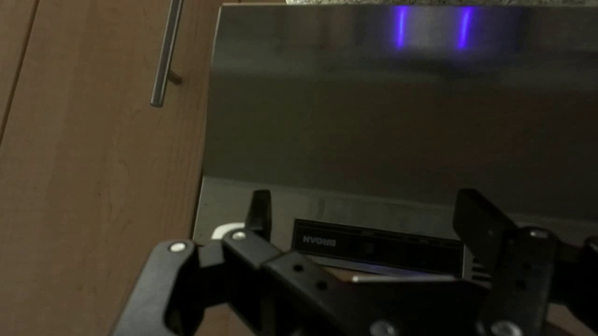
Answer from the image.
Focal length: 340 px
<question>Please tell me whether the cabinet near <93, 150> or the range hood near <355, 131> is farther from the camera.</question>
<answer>the cabinet</answer>
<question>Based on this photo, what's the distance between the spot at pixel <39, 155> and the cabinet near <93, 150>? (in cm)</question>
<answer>6.8 centimetres</answer>
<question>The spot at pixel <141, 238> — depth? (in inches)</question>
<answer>13.4 inches</answer>
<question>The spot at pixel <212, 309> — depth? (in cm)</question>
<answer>31.0 centimetres</answer>
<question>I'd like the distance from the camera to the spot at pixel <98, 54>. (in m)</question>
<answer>0.393 metres</answer>
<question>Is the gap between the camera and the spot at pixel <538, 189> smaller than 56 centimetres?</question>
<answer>yes</answer>
